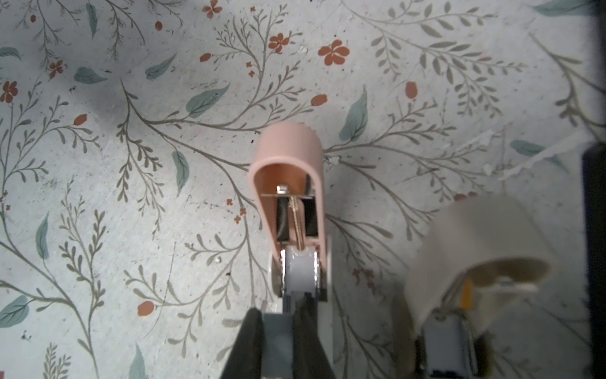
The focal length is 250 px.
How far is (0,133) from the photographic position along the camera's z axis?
0.173 metres

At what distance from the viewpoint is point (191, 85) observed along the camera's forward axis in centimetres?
15.9

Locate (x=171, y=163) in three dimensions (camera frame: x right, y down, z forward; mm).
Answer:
(-83, -15, 151)

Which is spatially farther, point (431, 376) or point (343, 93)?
point (343, 93)

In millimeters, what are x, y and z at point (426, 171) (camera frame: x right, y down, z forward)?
(61, -9, 134)

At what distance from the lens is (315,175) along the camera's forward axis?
0.233 feet

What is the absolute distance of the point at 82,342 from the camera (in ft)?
0.454

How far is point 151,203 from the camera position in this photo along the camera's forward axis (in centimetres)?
14.8

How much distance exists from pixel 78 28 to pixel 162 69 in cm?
9.3

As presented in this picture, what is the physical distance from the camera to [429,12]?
14.8cm

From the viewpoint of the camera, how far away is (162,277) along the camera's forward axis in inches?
5.50

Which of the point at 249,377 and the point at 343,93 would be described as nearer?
the point at 249,377

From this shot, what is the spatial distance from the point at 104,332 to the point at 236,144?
4.95 inches

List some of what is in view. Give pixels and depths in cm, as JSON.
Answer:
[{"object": "pink stapler", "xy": [288, 161], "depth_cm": 6.8}, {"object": "cream stapler", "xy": [478, 231], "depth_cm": 6.4}, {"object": "table", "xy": [86, 153], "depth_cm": 16.0}]

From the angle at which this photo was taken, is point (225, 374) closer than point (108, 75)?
Yes

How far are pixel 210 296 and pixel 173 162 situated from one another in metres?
0.078

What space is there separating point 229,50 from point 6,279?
8.02 inches

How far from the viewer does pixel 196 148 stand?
151 millimetres
